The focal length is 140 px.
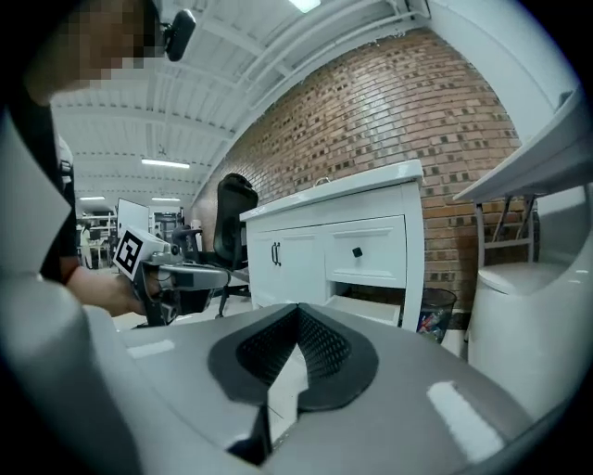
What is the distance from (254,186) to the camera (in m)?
1.755

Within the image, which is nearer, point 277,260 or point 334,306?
point 334,306

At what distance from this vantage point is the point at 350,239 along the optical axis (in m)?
0.466

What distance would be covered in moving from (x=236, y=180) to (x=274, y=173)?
0.497m

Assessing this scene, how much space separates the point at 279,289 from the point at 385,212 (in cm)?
65.5

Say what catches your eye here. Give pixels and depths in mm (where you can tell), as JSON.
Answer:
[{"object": "waste bin", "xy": [435, 316]}, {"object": "open drawer", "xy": [375, 313], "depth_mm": 418}]

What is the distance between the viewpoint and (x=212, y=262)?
100.9 centimetres

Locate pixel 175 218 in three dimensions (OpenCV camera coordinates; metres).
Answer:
(-4.064, -0.570, 3.770)

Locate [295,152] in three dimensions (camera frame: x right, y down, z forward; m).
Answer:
(-0.025, -0.795, 1.226)

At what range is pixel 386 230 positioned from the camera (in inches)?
14.92

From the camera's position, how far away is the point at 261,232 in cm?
84.5

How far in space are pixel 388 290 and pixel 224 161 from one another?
3467 mm

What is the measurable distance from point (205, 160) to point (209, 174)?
1.467 feet

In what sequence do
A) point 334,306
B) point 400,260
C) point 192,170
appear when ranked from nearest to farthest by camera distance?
point 400,260 → point 334,306 → point 192,170

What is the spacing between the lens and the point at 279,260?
744 mm

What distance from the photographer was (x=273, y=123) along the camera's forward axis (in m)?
1.430

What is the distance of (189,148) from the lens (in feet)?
8.671

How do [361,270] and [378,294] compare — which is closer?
[361,270]
